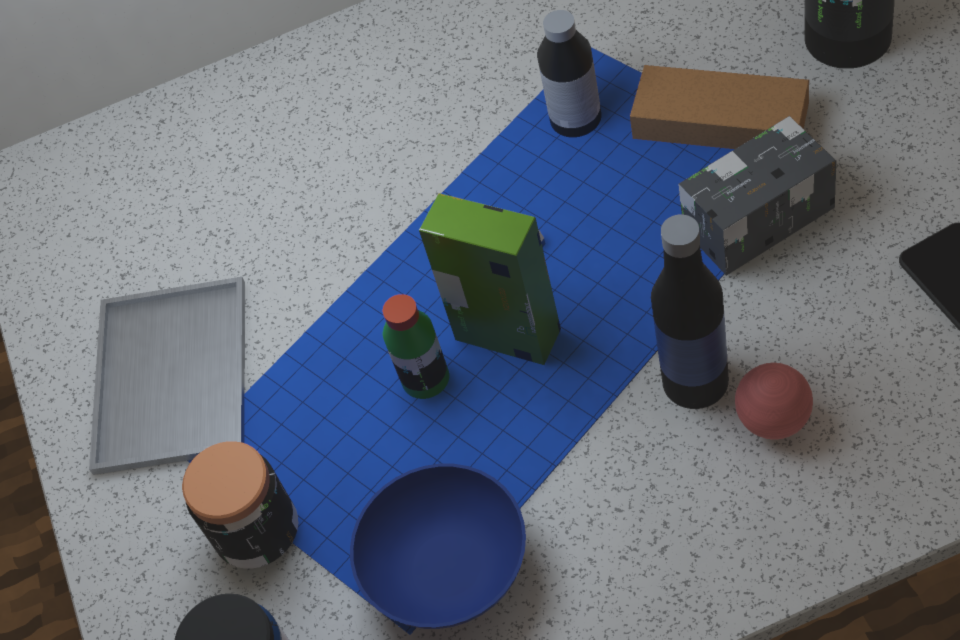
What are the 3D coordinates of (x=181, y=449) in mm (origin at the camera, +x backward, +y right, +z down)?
(-1481, -279, 121)

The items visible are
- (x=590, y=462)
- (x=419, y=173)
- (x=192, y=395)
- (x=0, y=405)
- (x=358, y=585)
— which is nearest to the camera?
(x=358, y=585)

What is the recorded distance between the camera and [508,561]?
4.419ft

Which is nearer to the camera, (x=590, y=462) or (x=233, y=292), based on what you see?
(x=590, y=462)

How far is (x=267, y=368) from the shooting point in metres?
1.522

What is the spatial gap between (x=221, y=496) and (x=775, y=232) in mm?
565

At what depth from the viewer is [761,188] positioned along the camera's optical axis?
1.448 meters

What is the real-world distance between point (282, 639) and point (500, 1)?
800 millimetres

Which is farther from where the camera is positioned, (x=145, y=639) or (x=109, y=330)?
(x=109, y=330)

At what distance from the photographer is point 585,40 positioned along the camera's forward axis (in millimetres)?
1539

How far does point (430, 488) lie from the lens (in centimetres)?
138.7

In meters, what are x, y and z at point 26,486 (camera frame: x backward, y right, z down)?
(-2.603, -0.745, 0.273)

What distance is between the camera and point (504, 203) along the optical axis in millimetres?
1581

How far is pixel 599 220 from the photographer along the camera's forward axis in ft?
5.086

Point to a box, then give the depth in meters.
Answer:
(759, 194), 1.445 meters

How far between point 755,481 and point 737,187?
274mm

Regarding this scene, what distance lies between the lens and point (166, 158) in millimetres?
1693

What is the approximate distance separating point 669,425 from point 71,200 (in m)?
0.696
